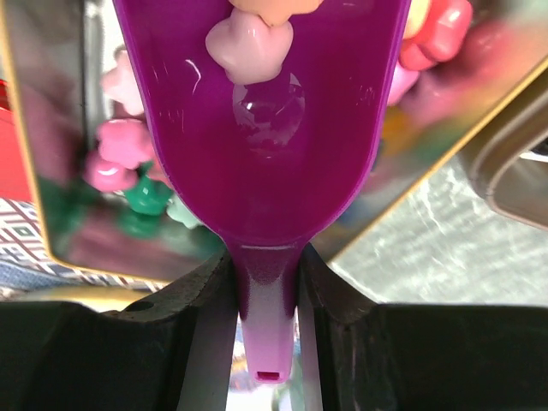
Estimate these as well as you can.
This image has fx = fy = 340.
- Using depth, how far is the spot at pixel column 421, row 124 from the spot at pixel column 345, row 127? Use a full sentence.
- As the crow flies, the spot at pixel column 421, row 124 to the spot at pixel column 345, row 127 is 4.2 centimetres.
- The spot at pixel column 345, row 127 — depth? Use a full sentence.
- The spot at pixel column 345, row 127 lies at roughly 9.4 centimetres from the camera.
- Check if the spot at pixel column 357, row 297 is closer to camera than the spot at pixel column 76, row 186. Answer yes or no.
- Yes
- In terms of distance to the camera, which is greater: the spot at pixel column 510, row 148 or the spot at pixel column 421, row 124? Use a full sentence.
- Measured from the camera, the farther of the spot at pixel column 510, row 148 and the spot at pixel column 421, row 124 is the spot at pixel column 421, row 124.
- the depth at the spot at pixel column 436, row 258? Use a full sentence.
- The depth of the spot at pixel column 436, row 258 is 24.7 centimetres.
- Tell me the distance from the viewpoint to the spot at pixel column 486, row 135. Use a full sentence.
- Seen from the camera, the spot at pixel column 486, row 135 lies at a depth of 9.6 centimetres.
